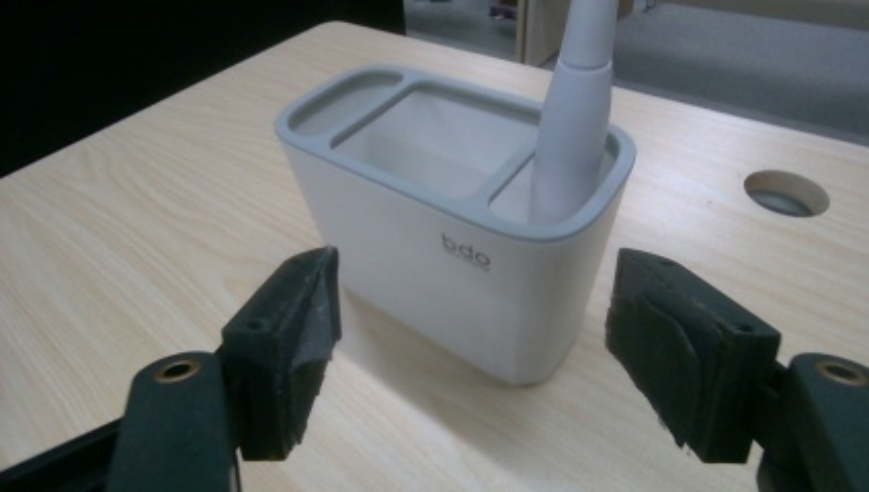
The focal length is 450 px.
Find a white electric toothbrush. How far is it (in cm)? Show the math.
Location: (574, 117)
Edges: (544, 107), (607, 116)
Span in pixels = sqrt((607 - 544)**2 + (116 - 107)**2) = 64 px
True span ~ 2.0 cm
Depth = focal length * true span / span in pixels = 450 * 2.0 / 64 = 14.1 cm
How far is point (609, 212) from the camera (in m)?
0.160
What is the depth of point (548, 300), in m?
0.164
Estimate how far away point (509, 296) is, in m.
0.165
